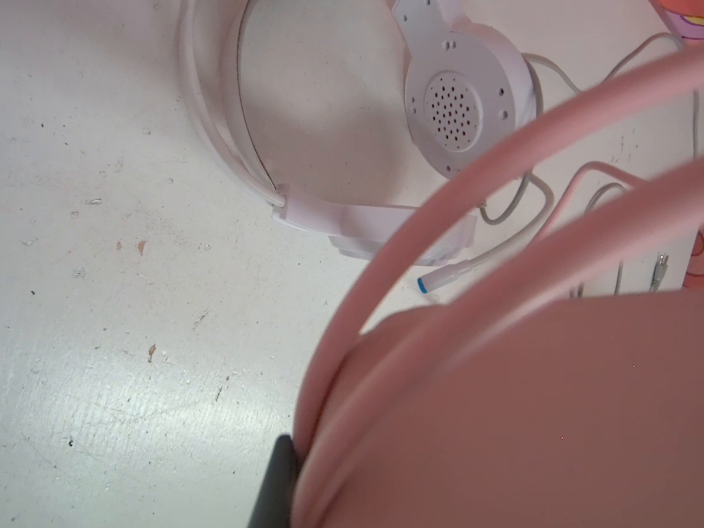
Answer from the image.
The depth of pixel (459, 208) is 3 inches.
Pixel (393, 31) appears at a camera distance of 12 inches.
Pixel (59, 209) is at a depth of 8 inches.
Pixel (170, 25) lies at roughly 8 inches from the camera.
